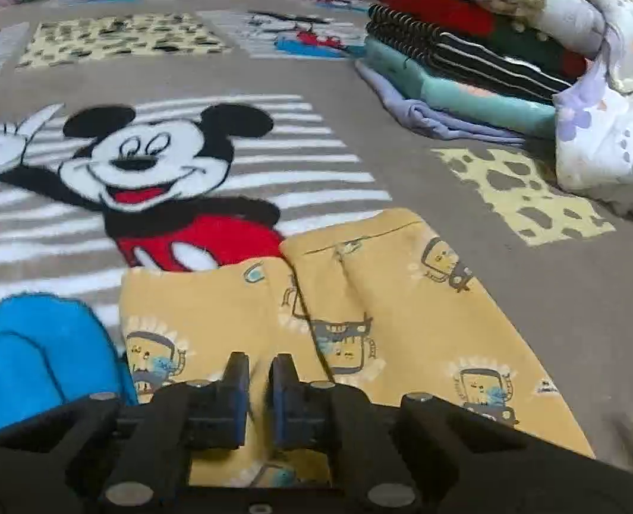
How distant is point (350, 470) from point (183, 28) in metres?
0.658

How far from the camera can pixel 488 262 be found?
0.245m

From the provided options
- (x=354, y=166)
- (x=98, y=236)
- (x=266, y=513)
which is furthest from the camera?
(x=354, y=166)

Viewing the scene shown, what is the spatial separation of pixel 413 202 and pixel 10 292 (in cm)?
23.3

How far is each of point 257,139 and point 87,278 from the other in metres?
0.166

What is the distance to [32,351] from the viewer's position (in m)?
0.140

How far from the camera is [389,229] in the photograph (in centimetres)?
22.0

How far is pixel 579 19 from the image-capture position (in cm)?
32.0

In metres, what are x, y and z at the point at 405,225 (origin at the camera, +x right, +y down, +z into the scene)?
(0.046, -0.016, 0.223)

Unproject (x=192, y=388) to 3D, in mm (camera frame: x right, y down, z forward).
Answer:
(-29, 32, 101)

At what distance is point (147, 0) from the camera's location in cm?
75.8

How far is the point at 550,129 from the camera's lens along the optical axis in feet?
1.322

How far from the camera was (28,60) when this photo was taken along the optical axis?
412mm

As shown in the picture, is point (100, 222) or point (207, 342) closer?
point (207, 342)

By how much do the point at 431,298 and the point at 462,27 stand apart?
0.272 m

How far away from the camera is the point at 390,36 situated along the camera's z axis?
0.418 metres

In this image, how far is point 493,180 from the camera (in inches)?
13.25

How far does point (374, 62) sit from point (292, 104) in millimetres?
149

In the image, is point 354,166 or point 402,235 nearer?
point 402,235

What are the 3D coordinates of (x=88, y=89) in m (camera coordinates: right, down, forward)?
(-0.206, -0.157, 0.350)

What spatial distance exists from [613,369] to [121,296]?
9.83 inches

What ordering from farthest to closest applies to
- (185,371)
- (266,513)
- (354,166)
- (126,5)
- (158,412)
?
(126,5)
(354,166)
(185,371)
(158,412)
(266,513)

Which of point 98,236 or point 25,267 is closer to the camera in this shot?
point 25,267
